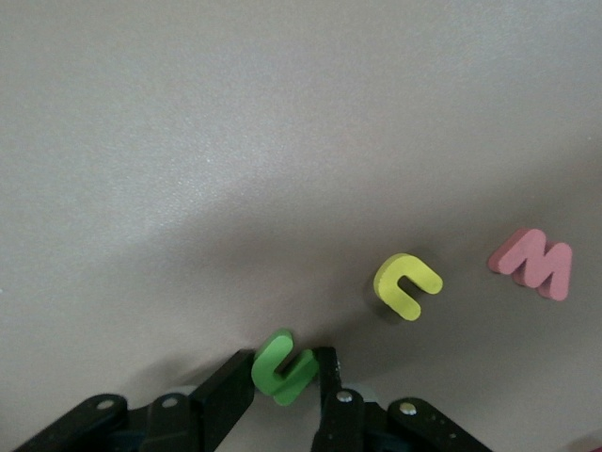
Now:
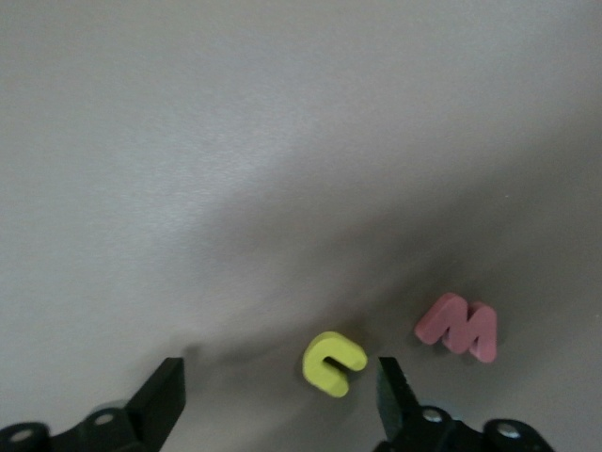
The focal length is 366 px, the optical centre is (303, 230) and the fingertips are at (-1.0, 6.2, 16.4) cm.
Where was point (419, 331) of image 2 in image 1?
[496, 261]
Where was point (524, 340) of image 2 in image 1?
[593, 284]
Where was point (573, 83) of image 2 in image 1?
out of view
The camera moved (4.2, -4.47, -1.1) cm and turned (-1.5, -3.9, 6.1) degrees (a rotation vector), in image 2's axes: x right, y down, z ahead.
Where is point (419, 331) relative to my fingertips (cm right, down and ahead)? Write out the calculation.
Same point in image 1: (496, 261)
Lens distortion: small
With the camera's turn undone = (496, 261) rotated by (1.5, 3.9, -6.1) degrees = (531, 230)
Disparity in x = 531 - 419 = 112 px
Pixels from centre = 531 - 303 = 228 px
Depth = (focal length * move right - pixels from centre * move ahead) / disparity = (366 * 4.2 - 228 * (-1.1)) / 112 = (1537.2 - (-250.8)) / 112 = 1788 / 112 = 16.0 cm
Right of the camera = (x - centre x) * depth / focal length = (419 - 303) * 16.0 / 366 = 5.1 cm
Down from the camera = (y - centre y) * depth / focal length = (331 - 230) * 16.0 / 366 = 4.4 cm
From the fingertips = (right, down, depth) - fingertips = (5.1, 4.4, 16.0) - (-1.0, 6.2, 16.4) = (6.1, -1.8, -0.4) cm
Is that point where the fingertips would close? no
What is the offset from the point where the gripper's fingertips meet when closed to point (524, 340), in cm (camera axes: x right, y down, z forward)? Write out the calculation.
Same point in image 1: (593, 284)
Lens distortion: small
With the camera's turn undone = (593, 284) rotated by (1.5, 3.9, -6.1) degrees = (639, 243)
Disparity in x = 639 - 524 = 115 px
Pixels from centre = 639 - 303 = 336 px
Depth = (focal length * move right - pixels from centre * move ahead) / disparity = (366 * 4.2 - 336 * (-1.1)) / 115 = (1537.2 - (-369.6)) / 115 = 1906.8 / 115 = 16.6 cm
Right of the camera = (x - centre x) * depth / focal length = (524 - 303) * 16.6 / 366 = 10.0 cm
Down from the camera = (y - centre y) * depth / focal length = (340 - 230) * 16.6 / 366 = 5.0 cm
From the fingertips = (right, down, depth) - fingertips = (10.0, 5.0, 16.6) - (-1.0, 6.2, 16.4) = (11.0, -1.2, 0.2) cm
Is that point where the fingertips would close? no
